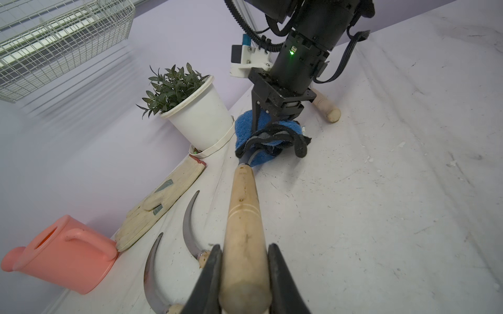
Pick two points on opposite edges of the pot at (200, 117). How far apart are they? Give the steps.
Actual span ≈ 12.5 cm
Opposite edges: (187, 97), (220, 138)
Span in pixels = sqrt((220 - 187)^2 + (138 - 97)^2) = 53 px
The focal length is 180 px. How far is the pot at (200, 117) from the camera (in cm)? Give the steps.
Distance = focal length * actual span / span in pixels = 180 * 12.5 / 53 = 42.5 cm
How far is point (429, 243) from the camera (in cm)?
13.9
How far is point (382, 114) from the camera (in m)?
0.255
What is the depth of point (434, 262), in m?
0.131
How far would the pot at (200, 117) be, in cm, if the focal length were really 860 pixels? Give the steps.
Distance = focal length * actual span / span in pixels = 860 * 12.5 / 53 = 202.8 cm
